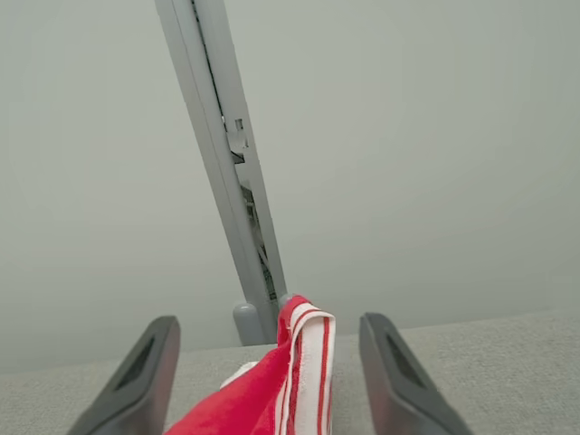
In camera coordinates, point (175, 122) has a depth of 56.9 centimeters.
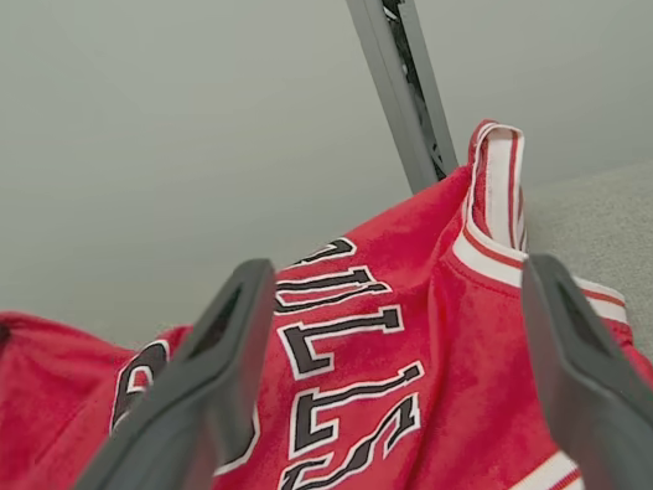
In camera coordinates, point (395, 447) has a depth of 22.9 centimeters.
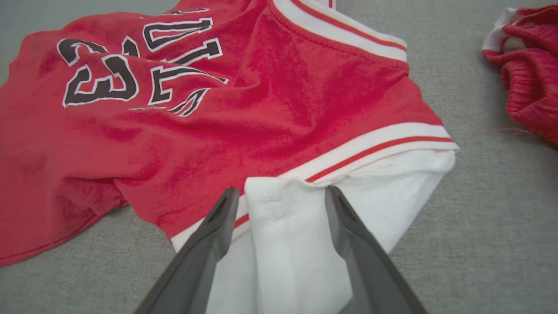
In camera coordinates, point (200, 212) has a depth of 10.7 centimeters.
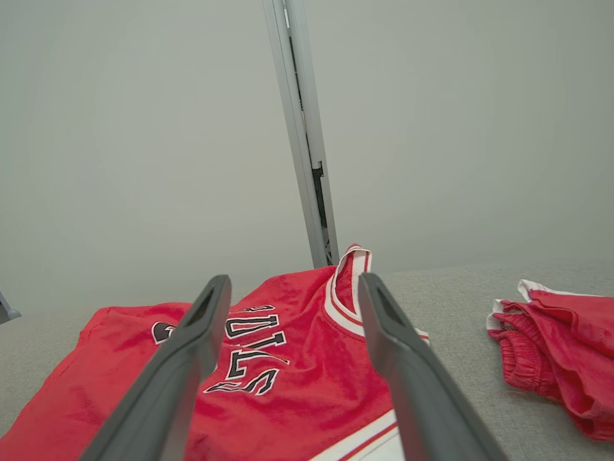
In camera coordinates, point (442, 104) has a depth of 63.5 centimeters.
